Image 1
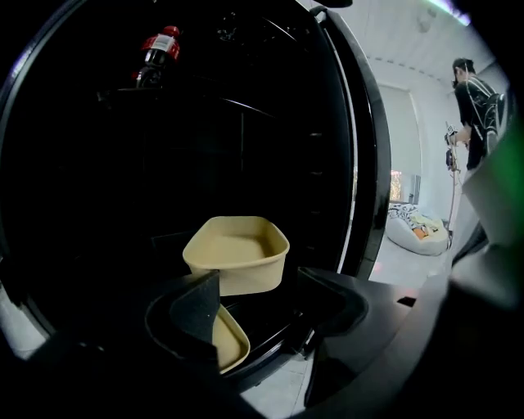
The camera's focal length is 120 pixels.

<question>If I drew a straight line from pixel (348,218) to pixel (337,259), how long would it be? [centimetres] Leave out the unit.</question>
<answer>6.6</answer>
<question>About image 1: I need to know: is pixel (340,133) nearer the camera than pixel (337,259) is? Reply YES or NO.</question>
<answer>YES</answer>
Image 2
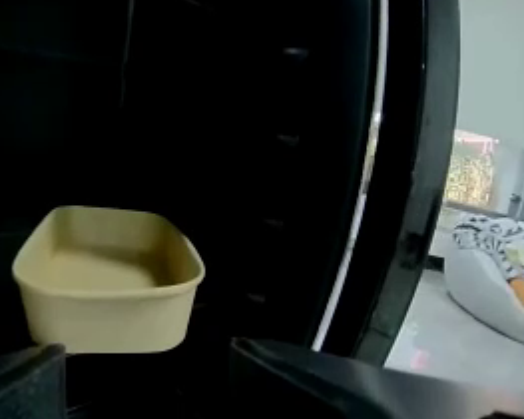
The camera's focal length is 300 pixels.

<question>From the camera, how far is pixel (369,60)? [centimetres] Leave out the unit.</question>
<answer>18.2</answer>
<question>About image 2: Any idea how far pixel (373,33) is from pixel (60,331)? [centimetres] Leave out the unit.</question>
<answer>23.6</answer>
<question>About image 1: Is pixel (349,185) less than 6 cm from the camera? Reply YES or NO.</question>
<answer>NO</answer>
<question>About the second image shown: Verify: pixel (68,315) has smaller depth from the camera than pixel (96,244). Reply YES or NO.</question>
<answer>YES</answer>
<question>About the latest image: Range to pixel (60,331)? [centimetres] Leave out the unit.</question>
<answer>10.3</answer>
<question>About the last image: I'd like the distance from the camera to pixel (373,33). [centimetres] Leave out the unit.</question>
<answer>17.8</answer>
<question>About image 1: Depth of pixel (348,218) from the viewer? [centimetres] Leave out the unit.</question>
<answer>15.0</answer>
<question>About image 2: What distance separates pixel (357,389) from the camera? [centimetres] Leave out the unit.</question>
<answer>5.9</answer>
